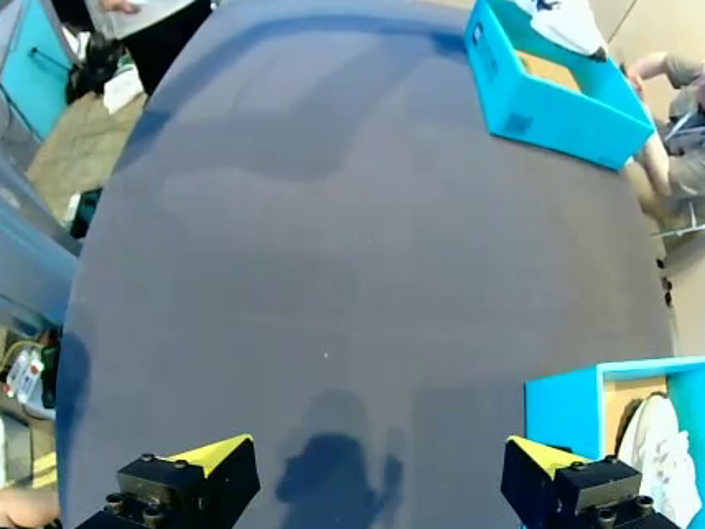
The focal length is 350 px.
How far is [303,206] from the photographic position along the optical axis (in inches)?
18.05

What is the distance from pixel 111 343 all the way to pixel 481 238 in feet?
1.711

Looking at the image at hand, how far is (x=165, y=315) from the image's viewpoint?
0.392m

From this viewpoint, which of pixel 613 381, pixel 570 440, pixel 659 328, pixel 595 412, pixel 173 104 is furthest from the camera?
pixel 173 104

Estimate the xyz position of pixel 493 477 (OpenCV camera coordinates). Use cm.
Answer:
(16.3, 24.4, 32.5)

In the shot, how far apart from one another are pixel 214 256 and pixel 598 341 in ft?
1.777

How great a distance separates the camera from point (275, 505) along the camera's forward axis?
30.8cm

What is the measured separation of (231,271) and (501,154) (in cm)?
45.0

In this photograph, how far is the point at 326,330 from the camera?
0.392 meters

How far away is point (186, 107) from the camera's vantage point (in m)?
0.546

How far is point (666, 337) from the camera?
404 mm

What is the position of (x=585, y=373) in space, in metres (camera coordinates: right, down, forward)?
(0.218, 0.095, 0.260)

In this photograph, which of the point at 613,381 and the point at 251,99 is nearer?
the point at 613,381

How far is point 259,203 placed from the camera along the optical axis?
460mm

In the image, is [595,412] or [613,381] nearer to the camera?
[595,412]

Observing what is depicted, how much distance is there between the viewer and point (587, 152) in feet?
1.703

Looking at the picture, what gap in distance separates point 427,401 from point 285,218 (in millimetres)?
289

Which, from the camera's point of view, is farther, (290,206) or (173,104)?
(173,104)

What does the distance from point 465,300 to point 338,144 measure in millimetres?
294

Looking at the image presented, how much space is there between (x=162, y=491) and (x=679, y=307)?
1.961 metres

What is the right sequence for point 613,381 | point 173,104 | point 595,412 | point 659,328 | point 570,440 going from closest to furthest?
point 595,412 → point 570,440 → point 613,381 → point 659,328 → point 173,104

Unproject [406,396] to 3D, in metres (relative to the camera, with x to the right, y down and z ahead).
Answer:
(0.059, 0.146, 0.364)

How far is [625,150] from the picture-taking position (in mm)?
483
